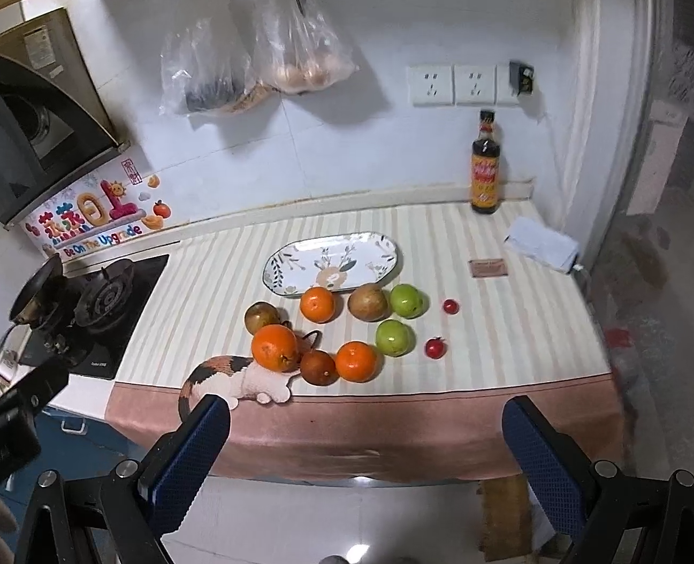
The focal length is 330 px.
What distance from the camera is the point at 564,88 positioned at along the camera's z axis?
0.489m

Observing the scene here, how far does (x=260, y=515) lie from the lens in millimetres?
1010

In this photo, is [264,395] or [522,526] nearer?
[264,395]

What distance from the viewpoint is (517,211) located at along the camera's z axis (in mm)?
703

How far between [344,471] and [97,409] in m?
0.569

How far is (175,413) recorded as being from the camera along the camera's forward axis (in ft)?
1.695

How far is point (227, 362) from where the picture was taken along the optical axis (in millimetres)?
575

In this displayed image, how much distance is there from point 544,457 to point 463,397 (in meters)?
0.412

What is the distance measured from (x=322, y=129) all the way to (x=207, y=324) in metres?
0.479

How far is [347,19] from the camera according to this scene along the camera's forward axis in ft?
1.554

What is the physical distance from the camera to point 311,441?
44.8cm

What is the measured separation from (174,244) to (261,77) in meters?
0.574

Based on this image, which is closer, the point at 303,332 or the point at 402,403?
the point at 402,403

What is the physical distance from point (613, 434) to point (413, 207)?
0.651 meters

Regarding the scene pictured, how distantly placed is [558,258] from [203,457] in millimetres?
676

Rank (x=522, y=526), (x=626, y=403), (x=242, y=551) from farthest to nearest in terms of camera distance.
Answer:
(x=242, y=551) → (x=522, y=526) → (x=626, y=403)

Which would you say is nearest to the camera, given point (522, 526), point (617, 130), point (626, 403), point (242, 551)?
point (617, 130)

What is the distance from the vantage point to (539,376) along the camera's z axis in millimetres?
437

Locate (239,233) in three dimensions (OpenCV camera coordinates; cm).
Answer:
(-28.7, -13.1, 84.7)

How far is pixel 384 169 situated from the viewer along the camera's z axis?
2.401 ft

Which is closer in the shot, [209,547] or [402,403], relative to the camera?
[402,403]

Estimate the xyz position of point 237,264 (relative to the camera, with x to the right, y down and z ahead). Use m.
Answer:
(-0.261, -0.045, 0.760)

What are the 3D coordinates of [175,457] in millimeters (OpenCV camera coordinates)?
(-49, 48, 74)
